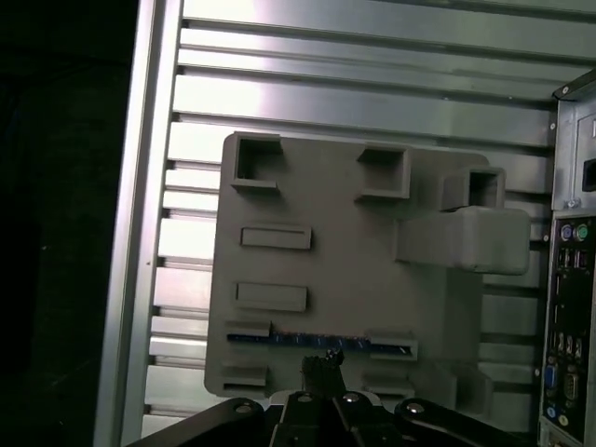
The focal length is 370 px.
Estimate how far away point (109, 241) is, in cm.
105.7
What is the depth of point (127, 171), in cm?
29.7
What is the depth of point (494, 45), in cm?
30.7
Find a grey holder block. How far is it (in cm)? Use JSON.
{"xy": [475, 185], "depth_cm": 28.0}
